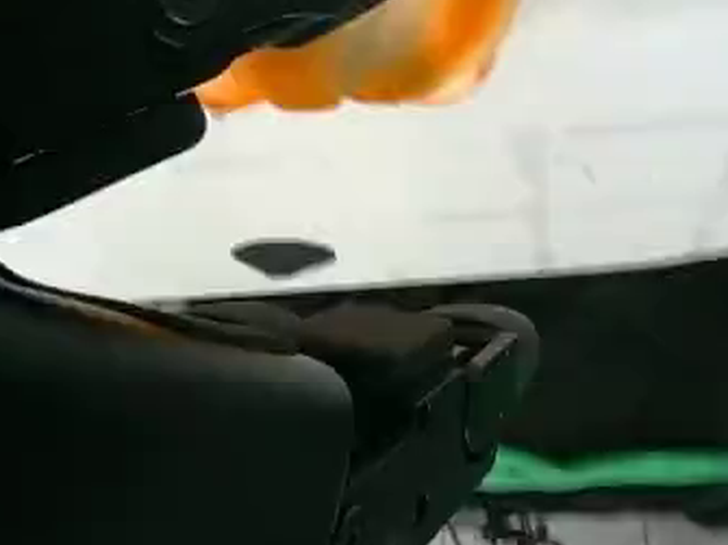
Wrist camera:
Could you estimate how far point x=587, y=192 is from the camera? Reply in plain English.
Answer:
0.399 m or so.
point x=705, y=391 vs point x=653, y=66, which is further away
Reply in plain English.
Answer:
It's point x=705, y=391.
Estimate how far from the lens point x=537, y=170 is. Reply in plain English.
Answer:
Roughly 0.373 m from the viewpoint.
